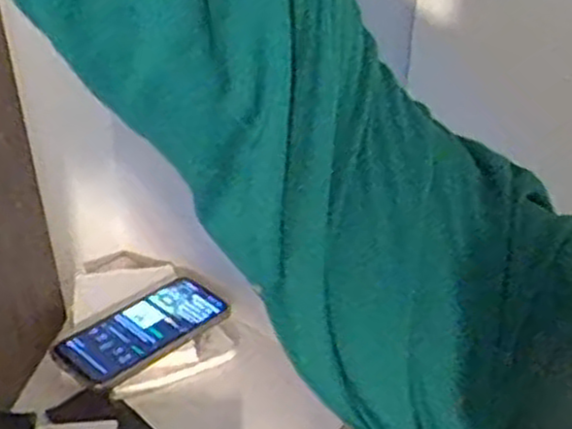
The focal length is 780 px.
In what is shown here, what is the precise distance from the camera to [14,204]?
28.72 inches

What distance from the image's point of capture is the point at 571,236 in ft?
0.876

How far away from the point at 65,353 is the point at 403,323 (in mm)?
544

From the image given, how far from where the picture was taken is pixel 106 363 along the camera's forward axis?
2.386ft

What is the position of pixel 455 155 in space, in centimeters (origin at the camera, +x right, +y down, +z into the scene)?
(6.2, -2.1, 28.4)

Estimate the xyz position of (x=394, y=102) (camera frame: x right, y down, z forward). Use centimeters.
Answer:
(4.0, -4.1, 28.7)

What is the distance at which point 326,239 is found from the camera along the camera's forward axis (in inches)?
10.53

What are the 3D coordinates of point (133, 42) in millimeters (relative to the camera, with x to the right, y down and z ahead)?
(-45, -51, 235)

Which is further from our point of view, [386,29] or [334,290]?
[386,29]

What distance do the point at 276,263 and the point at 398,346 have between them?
5.2cm

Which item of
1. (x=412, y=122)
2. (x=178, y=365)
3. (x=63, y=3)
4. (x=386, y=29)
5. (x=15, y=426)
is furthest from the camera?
(x=178, y=365)

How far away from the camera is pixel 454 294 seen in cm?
25.8

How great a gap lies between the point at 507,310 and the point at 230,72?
0.389 ft

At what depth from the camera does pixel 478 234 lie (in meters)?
0.263

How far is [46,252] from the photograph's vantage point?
0.791 metres

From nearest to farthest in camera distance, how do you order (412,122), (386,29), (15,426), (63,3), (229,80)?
(63,3), (229,80), (412,122), (386,29), (15,426)

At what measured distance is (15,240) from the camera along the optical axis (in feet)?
2.412

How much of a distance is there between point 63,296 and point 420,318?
63.8cm

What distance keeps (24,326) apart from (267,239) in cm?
54.6

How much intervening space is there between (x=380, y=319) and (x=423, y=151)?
62 mm

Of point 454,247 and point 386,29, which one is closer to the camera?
point 454,247

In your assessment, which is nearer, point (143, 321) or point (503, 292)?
point (503, 292)

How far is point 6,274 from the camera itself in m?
0.716
